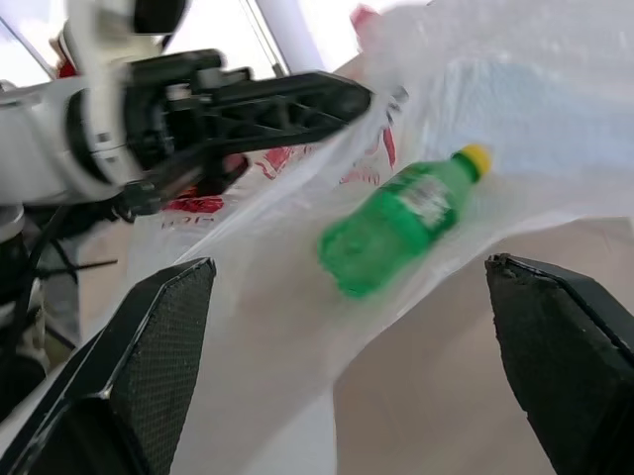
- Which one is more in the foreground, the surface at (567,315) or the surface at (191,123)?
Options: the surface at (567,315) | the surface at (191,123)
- the surface at (567,315)
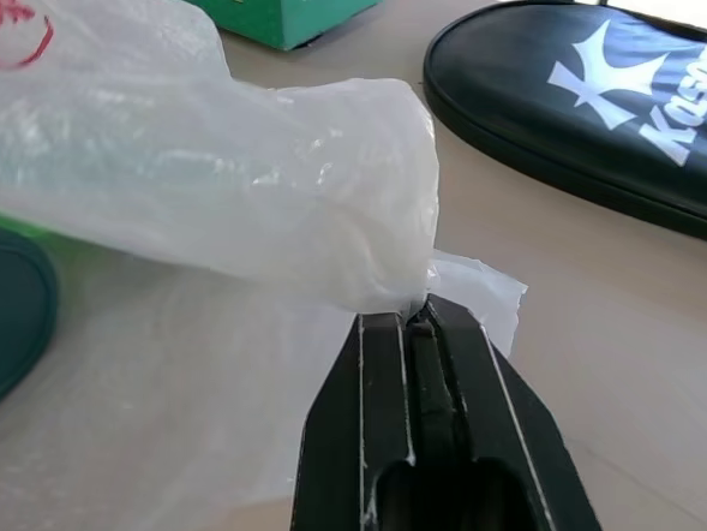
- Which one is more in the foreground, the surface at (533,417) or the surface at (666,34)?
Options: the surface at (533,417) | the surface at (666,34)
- the surface at (533,417)
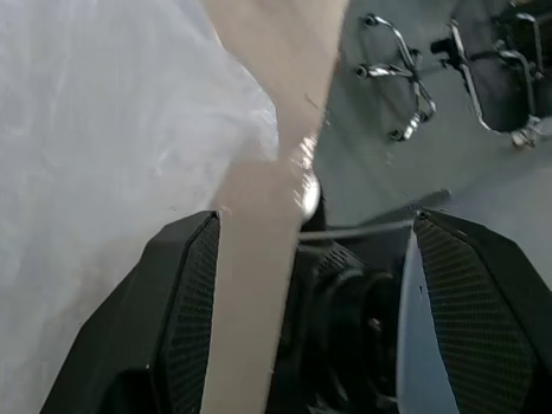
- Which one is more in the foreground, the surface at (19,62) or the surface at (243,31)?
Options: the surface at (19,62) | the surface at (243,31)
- the surface at (19,62)
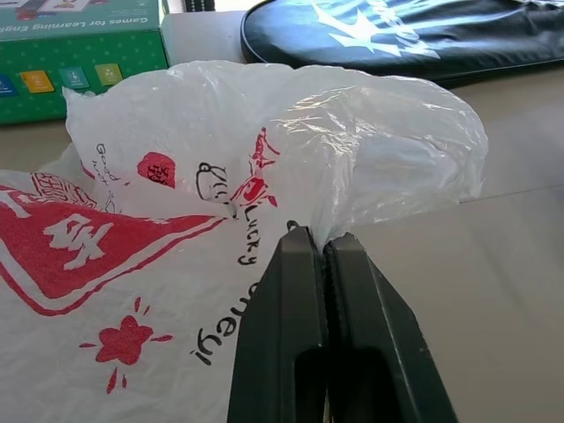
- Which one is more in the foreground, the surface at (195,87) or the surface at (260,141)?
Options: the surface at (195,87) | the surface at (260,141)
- the surface at (260,141)
